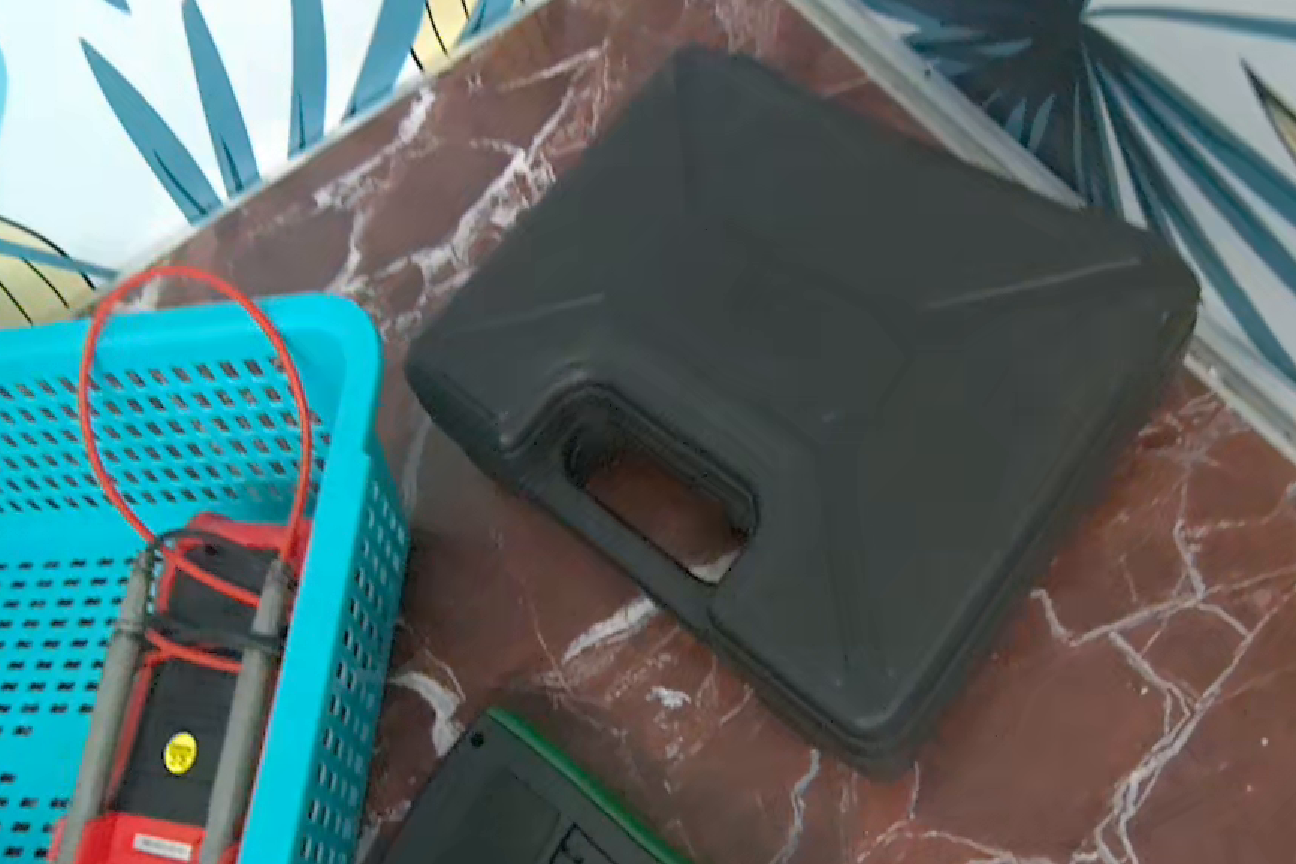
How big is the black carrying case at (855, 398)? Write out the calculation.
True size ≈ 22.8 cm
Endpoints: (554, 188), (1055, 538)
Size in pixels = √((1055 − 554)² + (538 − 188)²) = 611 px
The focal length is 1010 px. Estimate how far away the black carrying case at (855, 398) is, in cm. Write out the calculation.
Depth = focal length × true size ÷ size in pixels = 1010 × 22.8 ÷ 611 = 37.7 cm
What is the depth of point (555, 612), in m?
0.404
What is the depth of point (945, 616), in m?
0.298
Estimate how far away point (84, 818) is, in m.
0.348
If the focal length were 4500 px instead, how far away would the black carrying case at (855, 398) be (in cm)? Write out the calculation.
Depth = focal length × true size ÷ size in pixels = 4500 × 22.8 ÷ 611 = 167.9 cm
